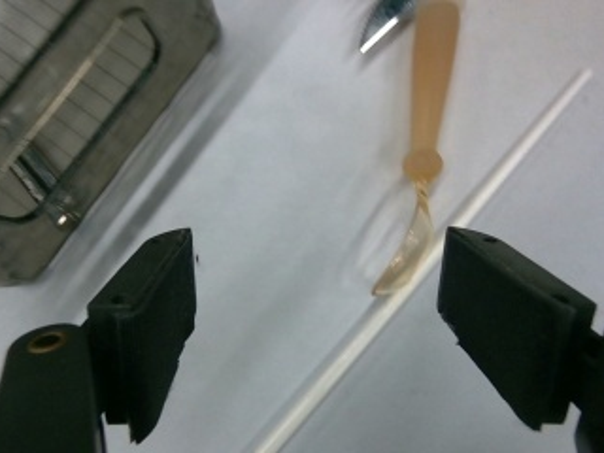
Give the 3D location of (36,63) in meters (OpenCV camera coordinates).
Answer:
(-0.072, -0.044, 0.108)

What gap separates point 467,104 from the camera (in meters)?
0.18

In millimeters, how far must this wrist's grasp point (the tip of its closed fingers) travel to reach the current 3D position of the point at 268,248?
65

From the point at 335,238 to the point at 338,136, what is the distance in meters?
0.04

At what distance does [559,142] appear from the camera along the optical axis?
179 mm

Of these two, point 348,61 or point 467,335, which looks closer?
point 467,335

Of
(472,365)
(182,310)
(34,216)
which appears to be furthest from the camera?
(472,365)

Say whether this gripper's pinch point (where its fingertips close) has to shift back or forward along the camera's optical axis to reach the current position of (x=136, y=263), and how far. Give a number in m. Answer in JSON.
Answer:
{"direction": "back", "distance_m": 0.033}

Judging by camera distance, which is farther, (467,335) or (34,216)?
(34,216)

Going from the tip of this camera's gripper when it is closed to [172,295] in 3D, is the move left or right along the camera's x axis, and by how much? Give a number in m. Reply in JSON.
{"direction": "left", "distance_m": 0.031}

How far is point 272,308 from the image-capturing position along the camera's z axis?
17.3cm

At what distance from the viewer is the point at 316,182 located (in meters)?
0.18

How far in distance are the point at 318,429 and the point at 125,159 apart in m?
0.14

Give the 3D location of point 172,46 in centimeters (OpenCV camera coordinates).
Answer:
(-5.0, -7.0, 15.7)

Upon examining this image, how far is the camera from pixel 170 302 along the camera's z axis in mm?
80

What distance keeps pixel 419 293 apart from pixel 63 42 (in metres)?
0.15

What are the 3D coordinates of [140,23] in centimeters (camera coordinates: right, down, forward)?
(-5.4, -6.8, 13.4)

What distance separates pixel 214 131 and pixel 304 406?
125 millimetres

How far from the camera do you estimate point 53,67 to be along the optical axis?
11.3 cm

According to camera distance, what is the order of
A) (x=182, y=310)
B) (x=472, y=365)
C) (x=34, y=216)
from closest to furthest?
(x=182, y=310) < (x=34, y=216) < (x=472, y=365)

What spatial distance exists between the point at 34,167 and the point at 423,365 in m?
0.19

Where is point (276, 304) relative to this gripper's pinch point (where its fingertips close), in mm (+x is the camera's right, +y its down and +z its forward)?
(-16, 26, 60)

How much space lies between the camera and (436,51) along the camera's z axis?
0.17m

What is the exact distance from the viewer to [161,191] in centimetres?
18.0

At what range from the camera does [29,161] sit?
179 millimetres

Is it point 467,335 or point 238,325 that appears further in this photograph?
point 238,325

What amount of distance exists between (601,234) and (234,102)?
0.17 m
